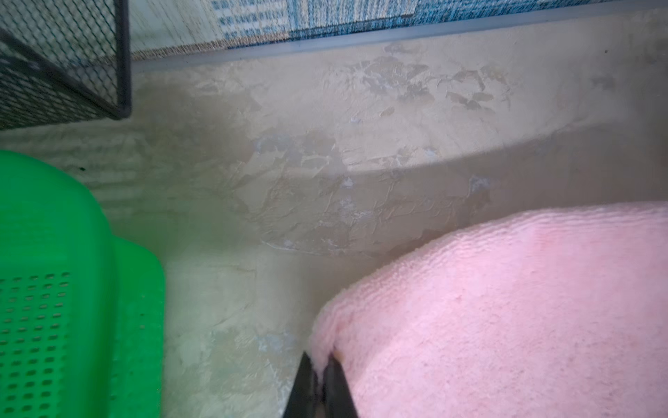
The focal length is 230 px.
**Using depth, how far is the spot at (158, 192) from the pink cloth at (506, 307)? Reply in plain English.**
Around 269 mm.

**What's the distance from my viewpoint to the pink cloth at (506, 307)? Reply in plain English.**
Depth: 152 mm.

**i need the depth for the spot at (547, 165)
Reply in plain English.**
I'd estimate 203 mm.

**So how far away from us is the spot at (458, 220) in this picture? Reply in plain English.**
192 mm, roughly.

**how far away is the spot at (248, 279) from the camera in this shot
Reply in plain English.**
Roughly 181 mm.

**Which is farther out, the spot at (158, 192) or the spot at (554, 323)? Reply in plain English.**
The spot at (158, 192) is deeper.

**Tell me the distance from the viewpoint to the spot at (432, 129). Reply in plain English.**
The camera is 208 mm from the spot at (432, 129).

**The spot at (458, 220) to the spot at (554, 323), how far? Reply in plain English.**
Just about 83 mm.

